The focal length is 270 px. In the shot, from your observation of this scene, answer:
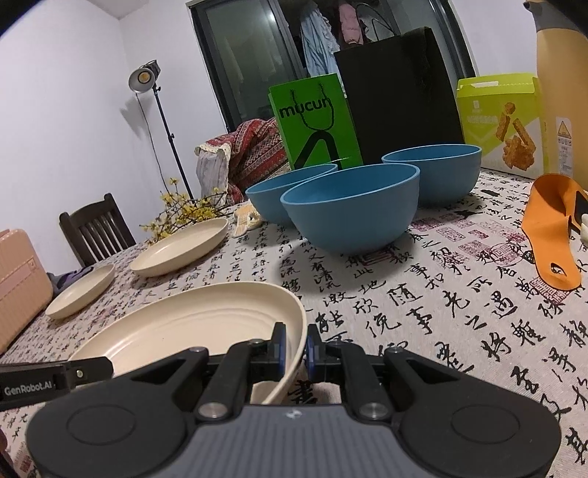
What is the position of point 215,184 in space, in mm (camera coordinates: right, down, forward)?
(-328, -333, 1061)

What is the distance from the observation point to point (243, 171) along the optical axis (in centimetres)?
118.0

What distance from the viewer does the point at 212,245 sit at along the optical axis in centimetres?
42.2

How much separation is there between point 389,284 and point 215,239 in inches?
11.65

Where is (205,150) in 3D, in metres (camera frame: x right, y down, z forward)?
(-0.435, -0.554, 1.191)

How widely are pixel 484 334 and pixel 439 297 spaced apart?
2.06 inches

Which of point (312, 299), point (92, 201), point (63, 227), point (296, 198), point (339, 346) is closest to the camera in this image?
point (339, 346)

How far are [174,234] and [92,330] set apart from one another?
0.948 ft

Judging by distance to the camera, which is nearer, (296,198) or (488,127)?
(296,198)

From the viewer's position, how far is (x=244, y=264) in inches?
13.87

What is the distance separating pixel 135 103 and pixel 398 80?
198.7cm

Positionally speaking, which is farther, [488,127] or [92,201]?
[92,201]

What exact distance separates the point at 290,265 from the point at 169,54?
222.2 cm

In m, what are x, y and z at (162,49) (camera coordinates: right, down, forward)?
(-1.036, -1.688, 1.436)

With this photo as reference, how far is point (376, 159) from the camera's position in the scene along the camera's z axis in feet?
2.049

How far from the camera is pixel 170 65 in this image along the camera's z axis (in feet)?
4.921

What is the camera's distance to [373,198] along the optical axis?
21.3 centimetres

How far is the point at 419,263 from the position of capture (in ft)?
0.767

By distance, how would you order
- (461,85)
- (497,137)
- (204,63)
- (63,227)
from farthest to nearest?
(204,63)
(63,227)
(461,85)
(497,137)

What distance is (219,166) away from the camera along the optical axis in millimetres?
1045

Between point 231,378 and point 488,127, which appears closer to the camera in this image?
point 231,378

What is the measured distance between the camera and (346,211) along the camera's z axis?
0.732 feet

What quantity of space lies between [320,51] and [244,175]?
6.707ft
